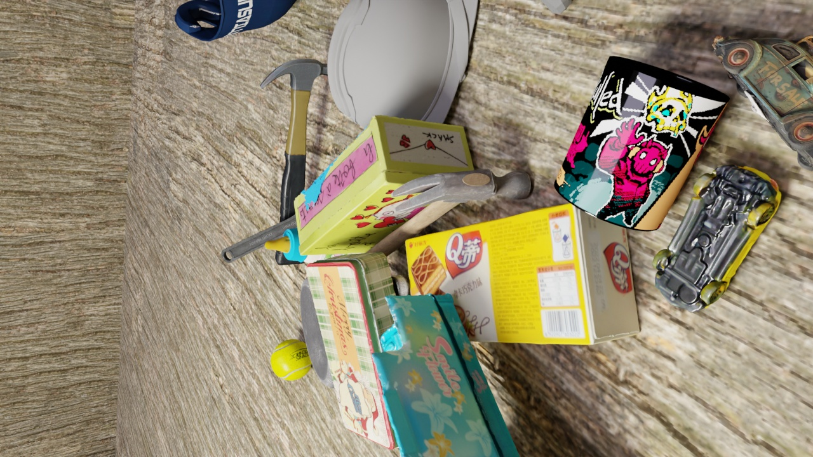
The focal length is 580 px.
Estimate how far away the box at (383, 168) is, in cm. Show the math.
Edges: (300, 253), (463, 127)
Physical size across the view: about 23.5 cm
Apparent size = sqrt((463 - 300)^2 + (253 - 127)^2) = 206 px
Distance from the camera = focal length * physical size / apparent size = 580 * 23.5 / 206 = 66.2 cm
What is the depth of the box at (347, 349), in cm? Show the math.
Edges: (350, 255), (389, 449)
Physical size across the view: about 21.8 cm
Apparent size = sqrt((389 - 350)^2 + (449 - 255)^2) = 198 px
Distance from the camera = focal length * physical size / apparent size = 580 * 21.8 / 198 = 63.9 cm
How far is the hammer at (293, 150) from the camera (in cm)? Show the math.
Edges: (314, 59), (281, 221)
Physical size across the view: about 25.1 cm
Apparent size = sqrt((314 - 281)^2 + (221 - 59)^2) = 165 px
Distance from the camera = focal length * physical size / apparent size = 580 * 25.1 / 165 = 88.2 cm
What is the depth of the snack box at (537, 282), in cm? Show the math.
Edges: (410, 292), (630, 260)
Physical size across the view: about 20.5 cm
Apparent size = sqrt((630 - 410)^2 + (292 - 260)^2) = 222 px
Distance from the camera = focal length * physical size / apparent size = 580 * 20.5 / 222 = 53.6 cm
